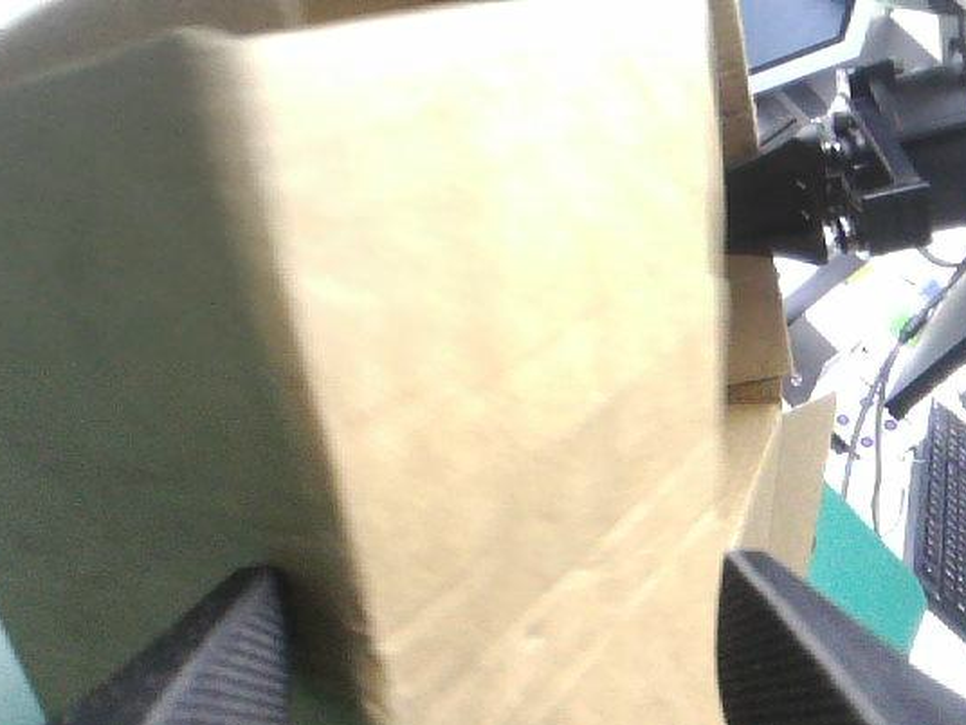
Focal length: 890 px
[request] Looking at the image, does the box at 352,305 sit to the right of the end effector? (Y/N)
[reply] N
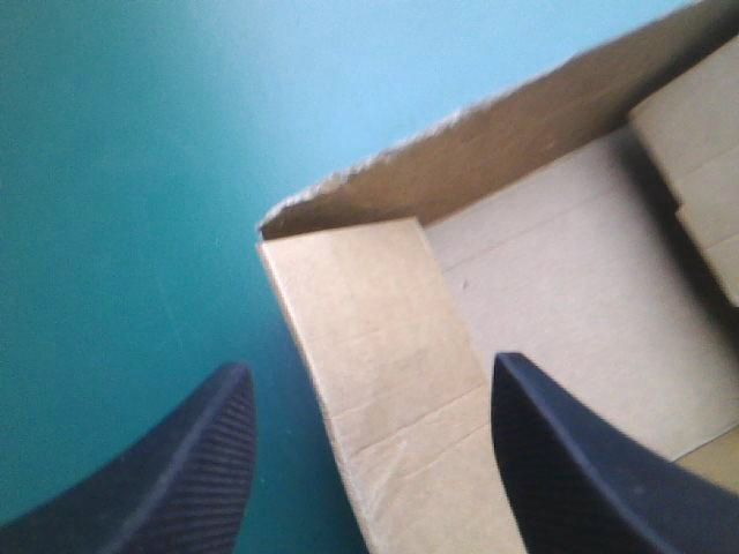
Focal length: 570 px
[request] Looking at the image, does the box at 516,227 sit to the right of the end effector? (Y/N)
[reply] Y
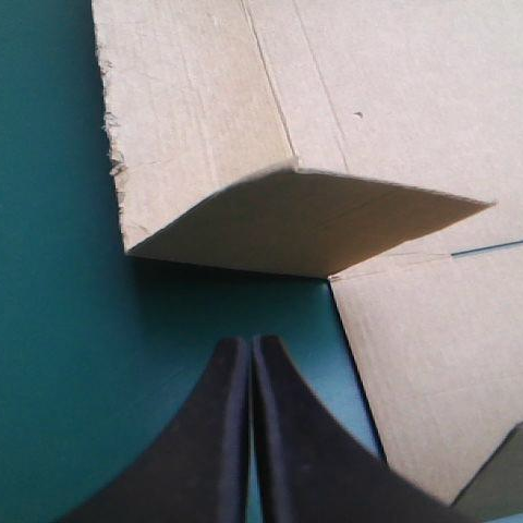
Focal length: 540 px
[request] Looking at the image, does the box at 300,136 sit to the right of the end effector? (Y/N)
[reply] Y
